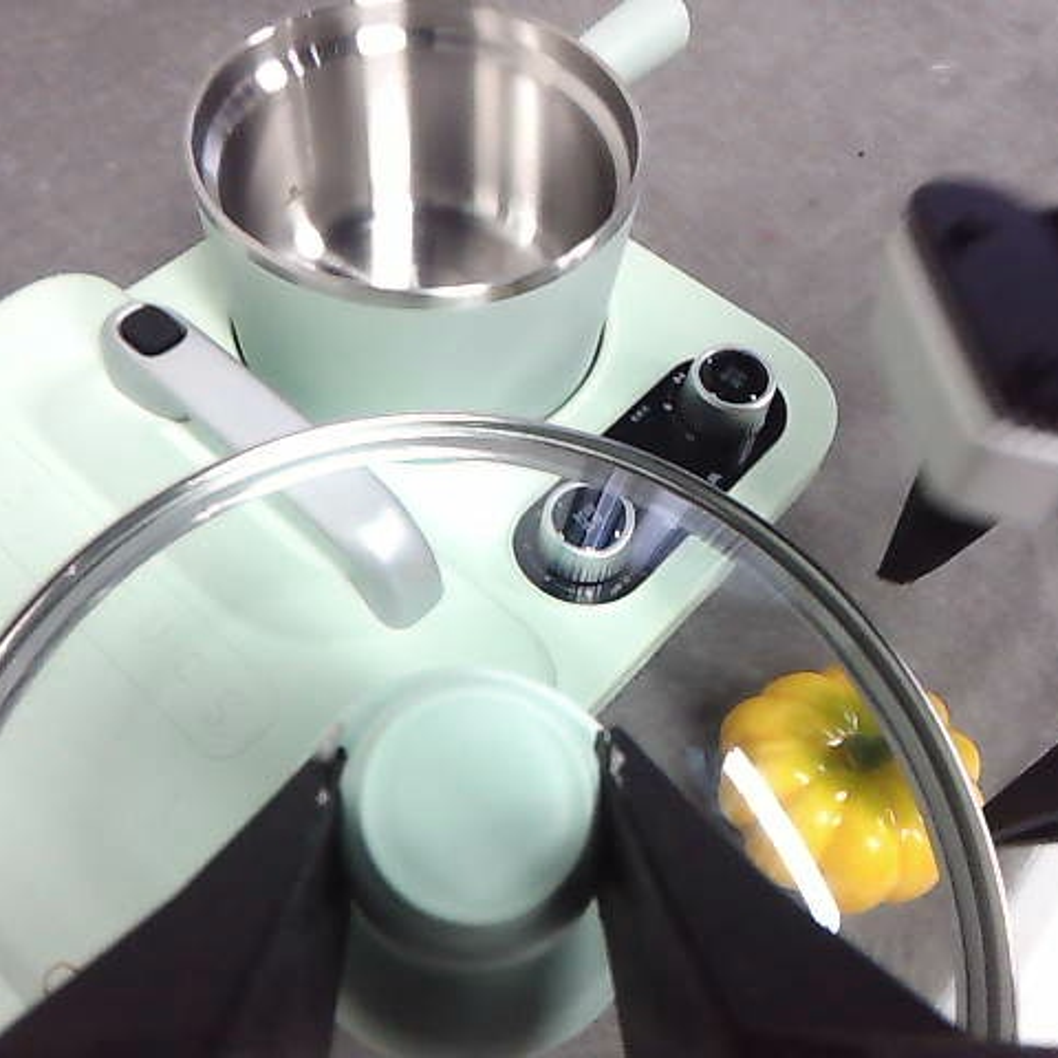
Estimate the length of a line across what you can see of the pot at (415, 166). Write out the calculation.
Physical size ≈ 14.1 cm
Edge pixels: (201, 210), (633, 210)
Size in the image = 633 - 201 = 432 px
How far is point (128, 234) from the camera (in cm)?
51.1
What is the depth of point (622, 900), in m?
0.102
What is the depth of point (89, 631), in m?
0.307
